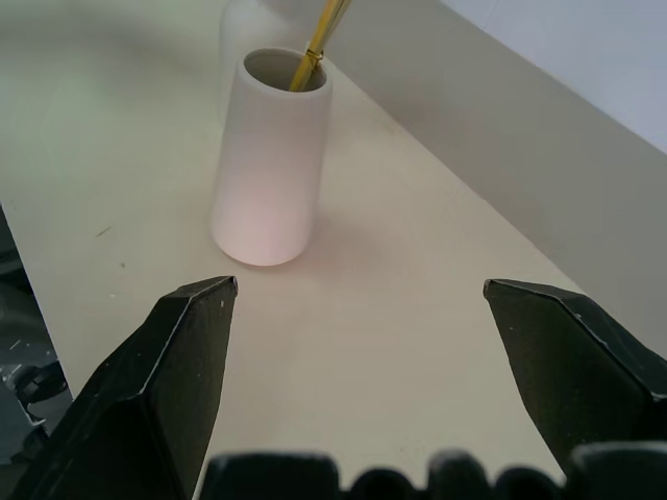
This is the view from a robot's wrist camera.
The real-world distance between the spot at pixel x=570, y=451 and the spot at pixel x=307, y=139 is approximately 20.6 cm.
Relative to the camera, the spot at pixel x=424, y=184 sits at a depth of 44.2 cm.
The spot at pixel x=225, y=319 appears at a camera distance of 9.8 cm.
Of the spot at pixel x=620, y=383 and the spot at pixel x=307, y=139, the one with the larger depth is the spot at pixel x=307, y=139.
The spot at pixel x=546, y=317 and the spot at pixel x=225, y=319 sit about 6.9 cm from each other.
The estimated depth of the spot at pixel x=546, y=317 from the camera is 7.8 cm.
